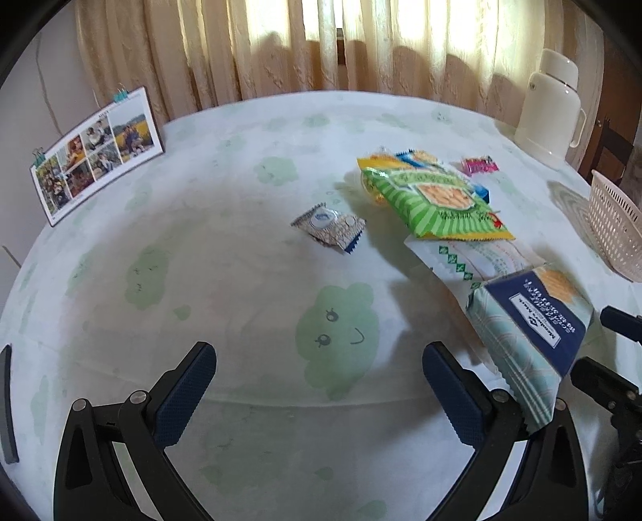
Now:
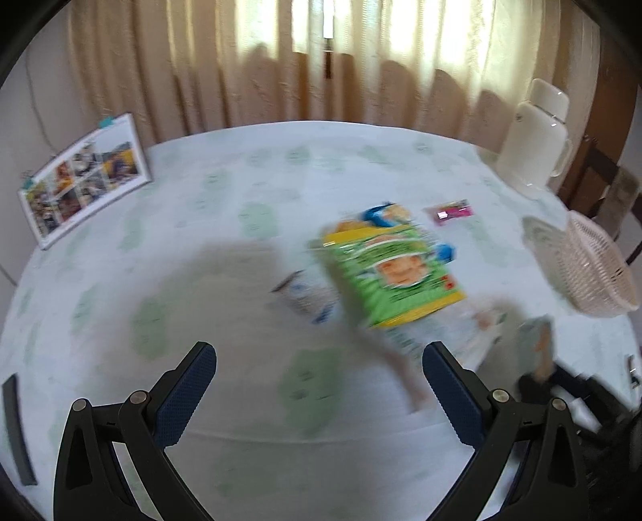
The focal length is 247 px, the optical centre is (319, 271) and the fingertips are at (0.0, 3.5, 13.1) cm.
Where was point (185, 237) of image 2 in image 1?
[195, 189]
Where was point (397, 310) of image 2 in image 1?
[450, 228]
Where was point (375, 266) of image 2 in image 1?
[414, 185]
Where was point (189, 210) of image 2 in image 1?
[201, 169]
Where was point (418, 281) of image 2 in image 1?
[465, 208]
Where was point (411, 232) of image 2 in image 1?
[443, 171]
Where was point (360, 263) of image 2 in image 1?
[398, 180]
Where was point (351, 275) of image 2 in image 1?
[390, 190]
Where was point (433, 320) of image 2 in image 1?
[488, 250]
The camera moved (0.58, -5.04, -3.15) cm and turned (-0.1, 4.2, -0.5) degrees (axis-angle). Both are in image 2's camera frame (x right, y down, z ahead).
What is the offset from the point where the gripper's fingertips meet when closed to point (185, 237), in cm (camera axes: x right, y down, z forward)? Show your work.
Match in image 1: (195, 189)
Lens distortion: too large to triangulate
Estimated depth ~ 25.3 cm
Right of the camera ~ -15.4 cm
Down from the camera ~ -4.0 cm
From the fingertips = (right, down, depth) - fingertips = (-15.4, -4.0, 25.3) - (0.0, 3.5, 13.1) = (-15.4, -7.5, 12.2) cm
Between the fingers? no
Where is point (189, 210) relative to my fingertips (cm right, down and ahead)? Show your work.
Match in image 1: (201, 169)
Lens distortion: too large to triangulate
Estimated depth ~ 28.4 cm
Right of the camera ~ -17.0 cm
Down from the camera ~ -8.0 cm
From the fingertips = (right, down, depth) - fingertips = (-17.0, -8.0, 28.4) - (0.0, 3.5, 13.1) = (-17.0, -11.5, 15.3) cm
Between the fingers? no
